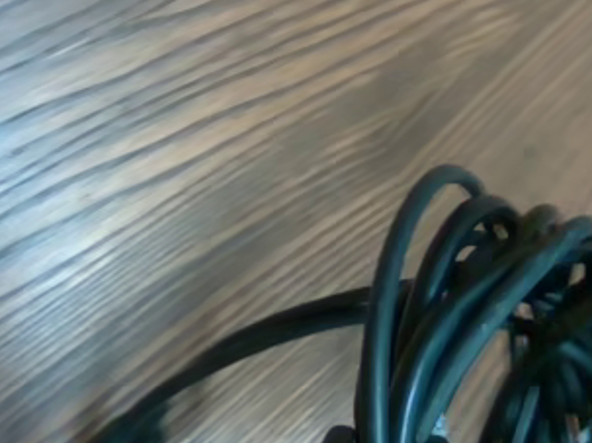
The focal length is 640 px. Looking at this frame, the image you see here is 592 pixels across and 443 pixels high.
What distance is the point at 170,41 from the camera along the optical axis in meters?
0.22

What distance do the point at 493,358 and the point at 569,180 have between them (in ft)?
0.34

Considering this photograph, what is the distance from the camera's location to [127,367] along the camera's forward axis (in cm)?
20.0

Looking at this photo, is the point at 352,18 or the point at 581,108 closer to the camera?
the point at 352,18

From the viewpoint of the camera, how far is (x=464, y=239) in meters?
0.12

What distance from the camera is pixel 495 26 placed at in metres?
0.29

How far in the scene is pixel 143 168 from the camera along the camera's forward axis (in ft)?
0.69

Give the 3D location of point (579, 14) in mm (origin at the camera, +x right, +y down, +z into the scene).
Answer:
(154, -113, 328)

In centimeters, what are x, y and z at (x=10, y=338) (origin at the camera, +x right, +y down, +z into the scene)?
(-7.6, 3.2, 18.6)

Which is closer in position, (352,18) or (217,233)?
(217,233)

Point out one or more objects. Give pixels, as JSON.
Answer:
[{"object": "cables", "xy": [458, 280]}]

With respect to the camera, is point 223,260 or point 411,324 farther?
point 223,260

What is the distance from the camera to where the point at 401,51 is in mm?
264

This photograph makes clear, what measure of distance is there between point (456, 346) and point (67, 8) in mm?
161

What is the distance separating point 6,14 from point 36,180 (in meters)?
0.05

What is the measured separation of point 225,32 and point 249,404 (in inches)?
5.01

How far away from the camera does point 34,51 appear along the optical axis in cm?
19.8

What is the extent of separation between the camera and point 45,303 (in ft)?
0.63
